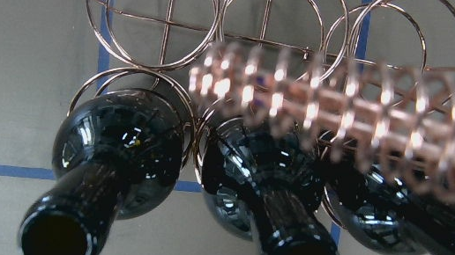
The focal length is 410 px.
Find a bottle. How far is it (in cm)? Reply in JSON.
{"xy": [117, 155], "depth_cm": 19.2}
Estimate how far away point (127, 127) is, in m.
0.215
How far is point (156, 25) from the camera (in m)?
0.366
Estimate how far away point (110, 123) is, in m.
0.216
